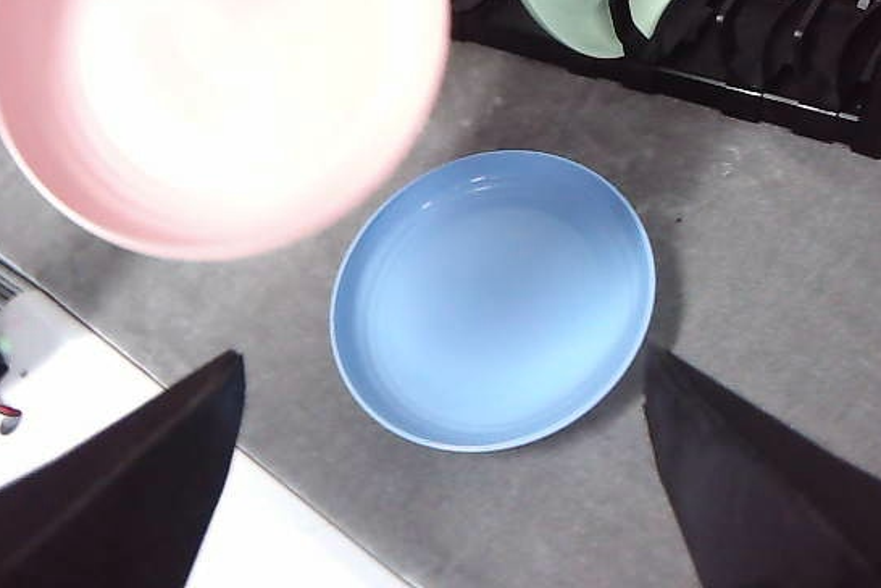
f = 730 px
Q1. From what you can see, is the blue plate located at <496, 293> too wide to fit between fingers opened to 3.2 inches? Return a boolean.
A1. true

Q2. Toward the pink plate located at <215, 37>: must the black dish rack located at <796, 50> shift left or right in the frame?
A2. left

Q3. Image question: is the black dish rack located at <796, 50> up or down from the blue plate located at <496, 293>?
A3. up

